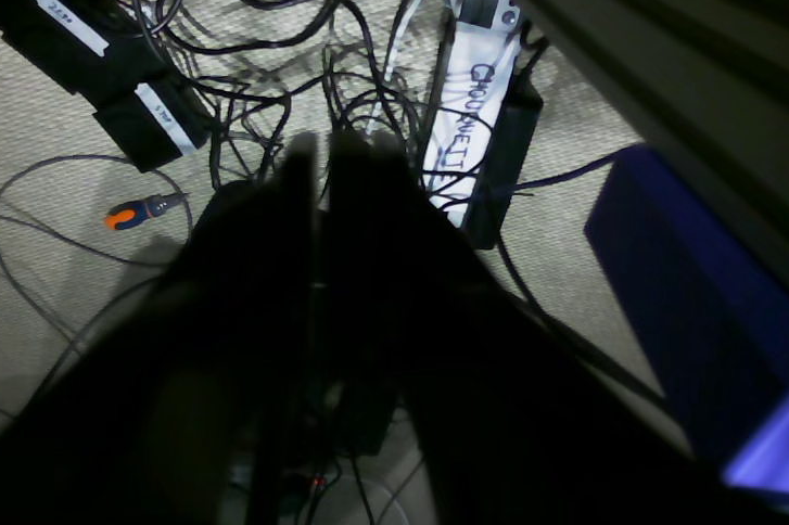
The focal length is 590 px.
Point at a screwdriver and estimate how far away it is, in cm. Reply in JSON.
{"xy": [137, 212], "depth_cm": 82.6}
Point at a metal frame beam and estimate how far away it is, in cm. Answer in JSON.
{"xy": [777, 127], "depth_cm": 18.3}
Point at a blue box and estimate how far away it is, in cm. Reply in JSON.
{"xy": [735, 335], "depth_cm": 16.1}
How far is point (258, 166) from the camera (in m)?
0.789
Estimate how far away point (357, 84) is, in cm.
72.6
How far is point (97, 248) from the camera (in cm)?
87.0
